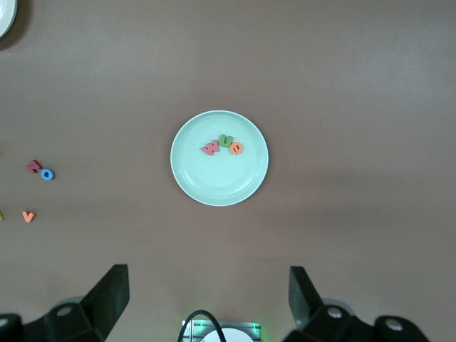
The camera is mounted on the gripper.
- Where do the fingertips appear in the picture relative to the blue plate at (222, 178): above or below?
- below
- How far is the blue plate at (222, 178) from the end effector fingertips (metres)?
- 0.429 meters
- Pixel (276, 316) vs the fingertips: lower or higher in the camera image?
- lower
